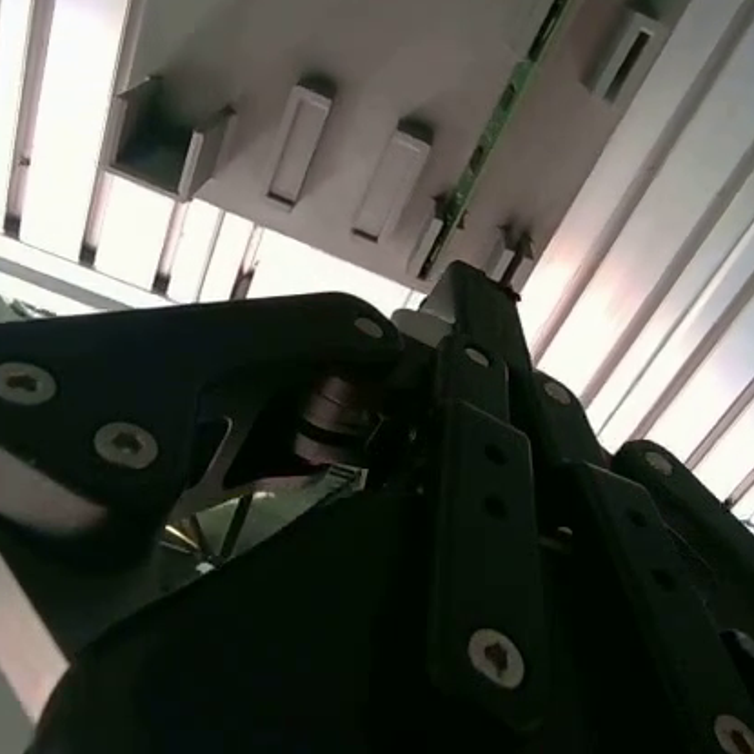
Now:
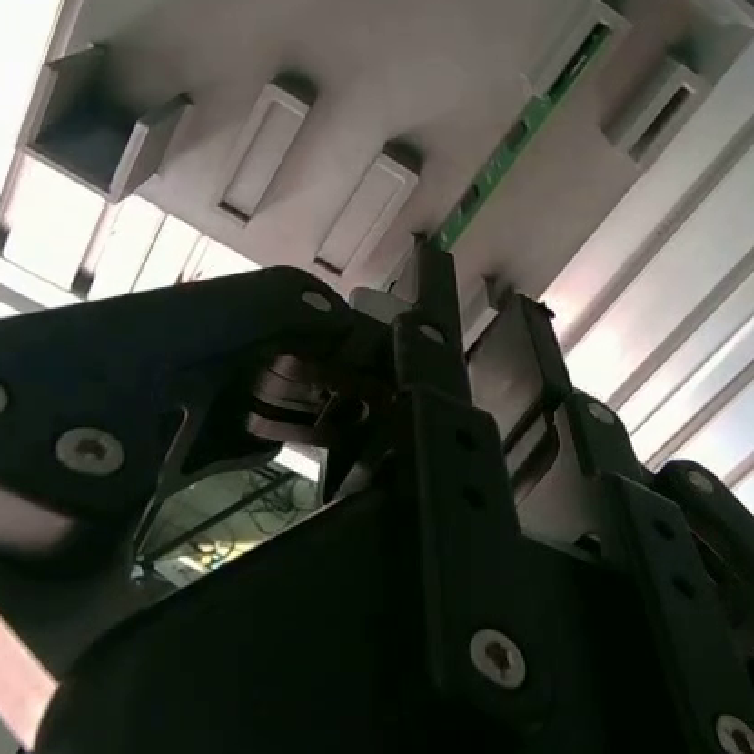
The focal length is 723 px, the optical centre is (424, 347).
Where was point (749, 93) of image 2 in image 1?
[707, 30]
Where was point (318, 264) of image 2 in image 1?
[356, 234]
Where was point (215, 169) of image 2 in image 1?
[260, 165]
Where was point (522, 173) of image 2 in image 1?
[519, 130]
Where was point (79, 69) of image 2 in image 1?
[140, 98]
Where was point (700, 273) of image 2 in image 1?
[692, 197]
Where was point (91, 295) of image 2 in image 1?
[168, 294]
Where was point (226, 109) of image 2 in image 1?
[263, 114]
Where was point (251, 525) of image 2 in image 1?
hidden
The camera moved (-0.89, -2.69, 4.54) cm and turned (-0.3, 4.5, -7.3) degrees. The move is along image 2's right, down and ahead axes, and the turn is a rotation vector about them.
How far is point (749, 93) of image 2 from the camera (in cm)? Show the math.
Match in image 1: (707, 30)
Lens distortion: small
Corrected for the turn = (707, 30) rotated by (0.3, -4.5, 7.3) degrees = (681, 69)
Parallax in x = 681 − 749 = -68 px
Pixels from centre = 681 − 424 = 257 px
Depth = (focal length × move right − pixels from centre × move ahead) / parallax = (723 × (-0.89) − 257 × 4.54) / (-68) = (-643.47 − 1166.78) / (-68) = -1810.25 / (-68) = 26.6 cm
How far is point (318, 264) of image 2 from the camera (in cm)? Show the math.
Match in image 1: (356, 234)
Lens distortion: small
Corrected for the turn = (356, 234) rotated by (0.3, -4.5, 7.3) degrees = (314, 218)
Parallax in y = 218 − 264 = -46 px
Pixels from centre = 218 − 347 = -129 px
Depth = (focal length × move down − pixels from centre × move ahead) / parallax = (723 × (-2.69) − (-129) × 4.54) / (-46) = (-1944.87 − (-585.66)) / (-46) = -1359.21 / (-46) = 29.5 cm
